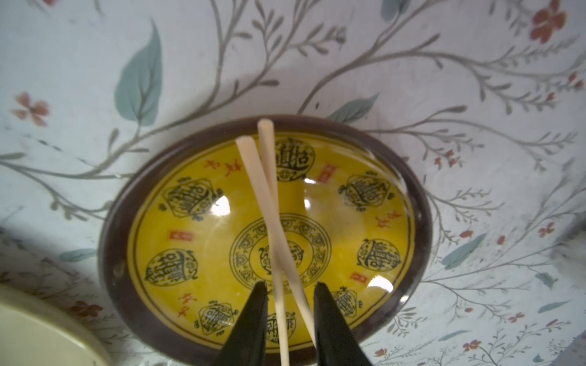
Of the yellow dish at pixel x=107, y=240 and the spot at x=416, y=266, which lies nearer to the camera?
=> The yellow dish at pixel x=107, y=240 is closer.
I'd like the distance from the camera to the spot at x=222, y=40.
=> Roughly 71 mm from the viewpoint.
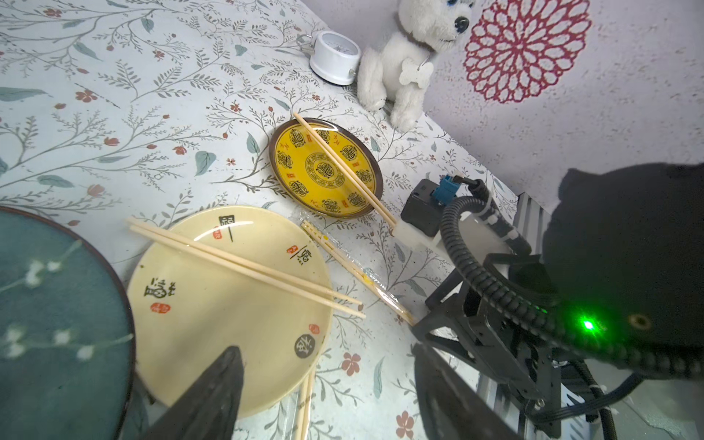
Of the cream plate at pixel x=229, y=324 and the spot at x=305, y=110, which lies nearer to the camera?
=> The cream plate at pixel x=229, y=324 is closer.
I'd like the distance from the camera to the yellow plate at pixel x=375, y=179.
=> Roughly 331 mm from the viewpoint.
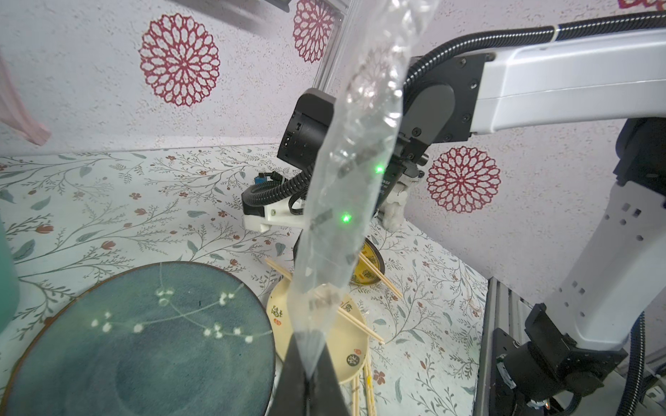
Of the spot at x=583, y=353 and the spot at x=30, y=396, which lies nearer to the camera?
=> The spot at x=30, y=396 is closer.
I'd like the distance from the camera to the spot at x=128, y=17.
=> Roughly 382 mm from the viewpoint.
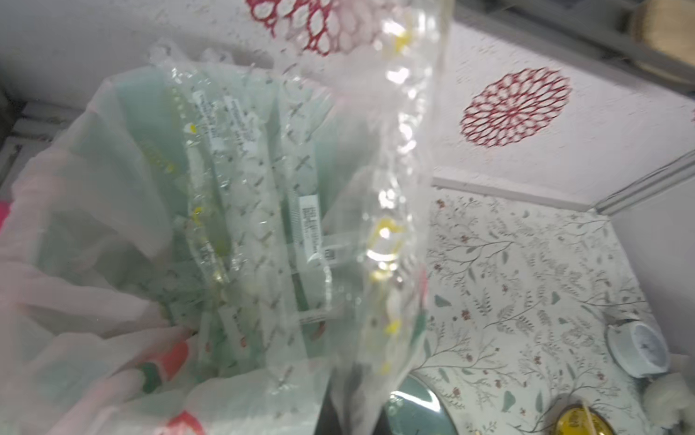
Of the spot at x=86, y=29 and the spot at x=494, y=151, which lies nearer to the camera?
=> The spot at x=86, y=29 is closer.
I'd like the distance from the camera to the spot at x=304, y=167.
=> Roughly 229 mm from the viewpoint.
